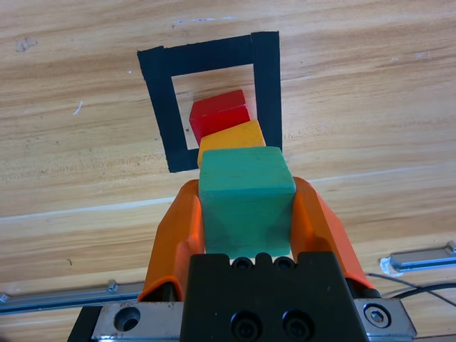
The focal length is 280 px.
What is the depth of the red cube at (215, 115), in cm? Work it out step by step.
Actual span ≈ 3.9 cm
Edge pixels: (190, 125), (246, 104)
Apparent span = √((246 − 190)² + (125 − 104)²) = 60 px
Distance from the camera = focal length × actual span ÷ apparent span = 280 × 3.9 ÷ 60 = 18.2 cm
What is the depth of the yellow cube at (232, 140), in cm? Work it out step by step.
Actual span ≈ 4.0 cm
Edge pixels: (199, 151), (261, 132)
Apparent span = √((261 − 199)² + (151 − 132)²) = 65 px
Distance from the camera = focal length × actual span ÷ apparent span = 280 × 4.0 ÷ 65 = 17.2 cm
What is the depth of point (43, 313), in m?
0.36
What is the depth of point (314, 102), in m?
0.23
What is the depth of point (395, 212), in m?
0.29
